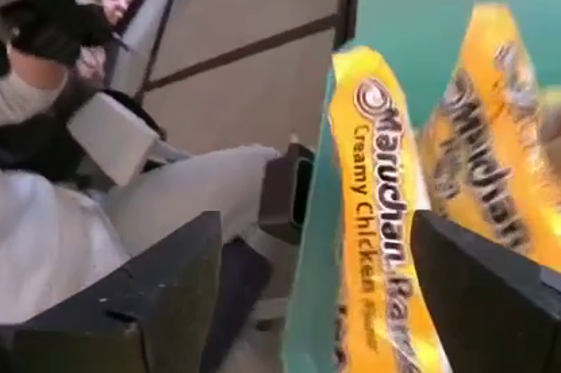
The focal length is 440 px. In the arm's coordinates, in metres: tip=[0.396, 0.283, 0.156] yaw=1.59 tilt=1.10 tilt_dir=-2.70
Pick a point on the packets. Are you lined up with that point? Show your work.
Packets: at (381, 243)
Spot straight below the gripper: (391, 272)
Offset right in the image ≈ -0.001 m
Offset up in the image ≈ 0.008 m
Image right, in the arm's axes = (cos(yaw), sin(yaw)) = (cos(1.59), sin(1.59)) = (-0.019, 1.000)
Image up, in the arm's axes = (-sin(yaw), cos(yaw)) = (-1.000, -0.019)
Move = offset right · image right + offset up · image up = -0.001 · (-0.019, 1.000) + 0.008 · (-1.000, -0.019) = (-0.008, -0.001) m
Goal = tip + move = (0.396, 0.283) + (-0.008, -0.001) = (0.388, 0.282) m
Distance to move = √((-0.008)² + (-0.001)²) = 0.008 m
Lined up (within 0.02 m)? 0.008 < 0.02, so yes
